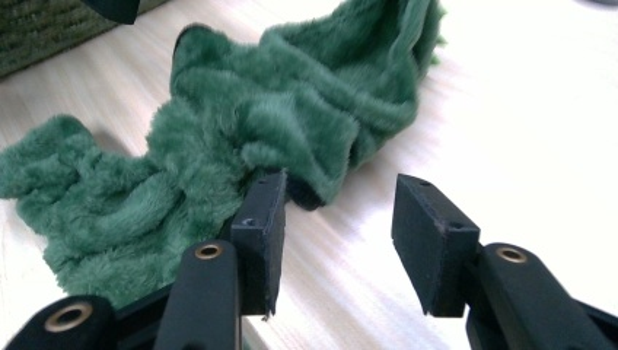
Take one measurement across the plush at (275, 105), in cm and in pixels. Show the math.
Actual size ≈ 24.3 cm
Edges: (32, 227), (438, 25)
Apparent size = sqrt((438 - 32)^2 + (227 - 25)^2) = 453 px
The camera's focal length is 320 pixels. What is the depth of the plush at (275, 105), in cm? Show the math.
Depth = focal length * actual size / apparent size = 320 * 24.3 / 453 = 17.2 cm
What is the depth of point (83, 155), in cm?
17.9
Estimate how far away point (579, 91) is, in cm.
20.3
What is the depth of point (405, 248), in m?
0.093
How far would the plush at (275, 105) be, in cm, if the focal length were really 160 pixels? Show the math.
Depth = focal length * actual size / apparent size = 160 * 24.3 / 453 = 8.6 cm
